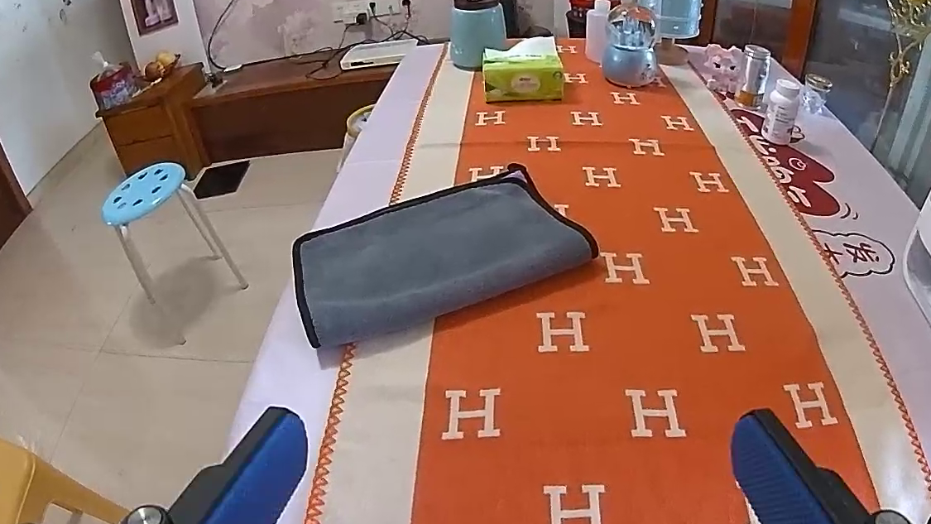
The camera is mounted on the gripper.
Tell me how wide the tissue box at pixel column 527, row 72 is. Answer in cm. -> Around 13.3 cm, I'd say.
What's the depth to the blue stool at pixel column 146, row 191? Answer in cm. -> 122.9 cm or so.
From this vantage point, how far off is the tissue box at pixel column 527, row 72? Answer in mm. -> It's 798 mm away.
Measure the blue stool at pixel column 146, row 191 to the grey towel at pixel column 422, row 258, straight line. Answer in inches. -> Around 49.3 in.
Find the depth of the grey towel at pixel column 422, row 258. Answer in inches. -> 20.6 in from the camera.
